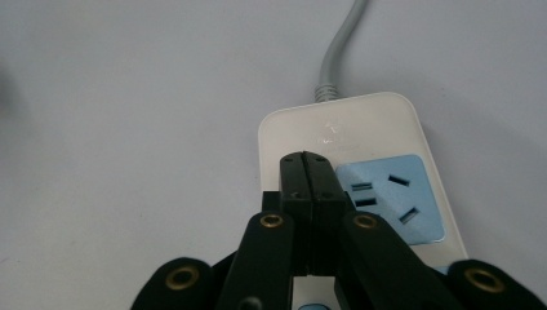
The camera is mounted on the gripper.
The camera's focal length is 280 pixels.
Is the spot at pixel 187,141 farther from the camera than the blue socket at 387,194?
yep
From the camera's point of view, is the spot at pixel 58,18 or the spot at pixel 461,282 farther away?
the spot at pixel 58,18
Can you tell how far the spot at pixel 39,21 is from the camera? [millimeters] Roughly is fine.
~264 millimetres
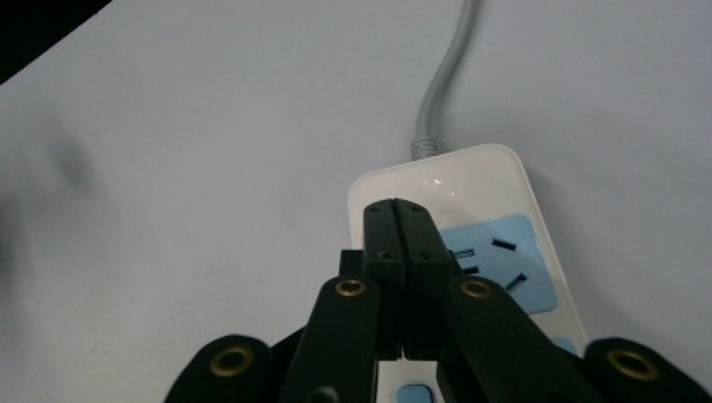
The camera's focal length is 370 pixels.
Is the spot at pixel 239,34 farther from the camera than the spot at pixel 98,256?
yep
From the camera's point of view, is the spot at pixel 543,121 or the power strip at 471,193 farther away?
the spot at pixel 543,121
Can you tell how far the spot at pixel 398,346 is from the camera? [millimeters] Roughly is fine.
~77 millimetres
